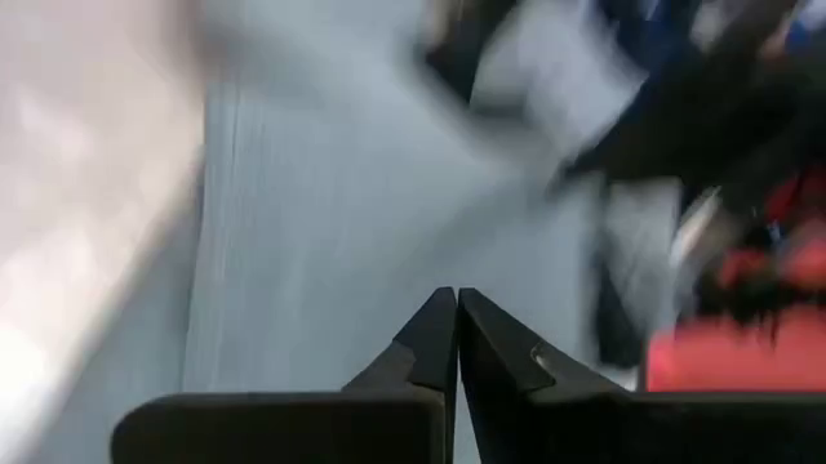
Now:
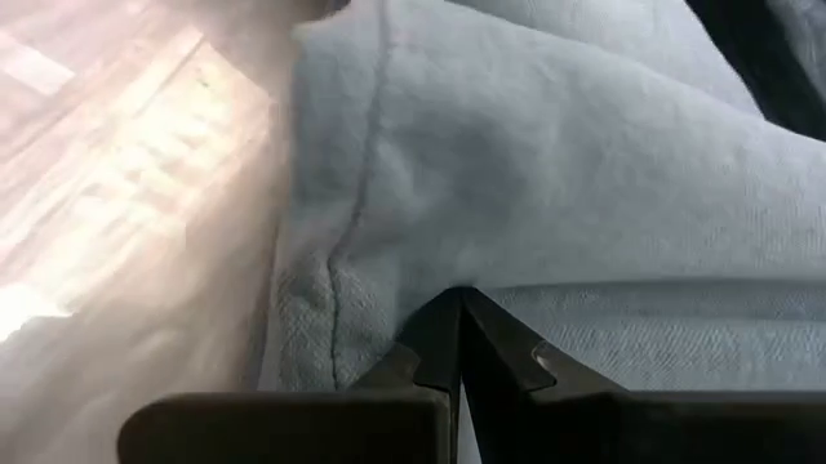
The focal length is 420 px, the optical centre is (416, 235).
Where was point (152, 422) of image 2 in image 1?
on the gripper
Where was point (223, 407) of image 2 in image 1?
on the gripper
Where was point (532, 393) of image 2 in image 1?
on the gripper
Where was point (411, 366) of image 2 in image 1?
on the gripper
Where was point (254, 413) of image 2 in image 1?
on the gripper
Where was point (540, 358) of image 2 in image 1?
on the gripper
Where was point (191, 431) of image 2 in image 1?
on the gripper
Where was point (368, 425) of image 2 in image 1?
on the gripper
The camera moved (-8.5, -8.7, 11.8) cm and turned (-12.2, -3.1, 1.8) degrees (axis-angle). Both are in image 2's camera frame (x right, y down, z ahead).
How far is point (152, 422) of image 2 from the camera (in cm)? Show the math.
Match in image 1: it moves with the camera, so can't triangulate
Depth ~ 3.6 cm
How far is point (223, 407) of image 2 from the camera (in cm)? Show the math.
Match in image 1: it moves with the camera, so can't triangulate
Depth ~ 3.5 cm
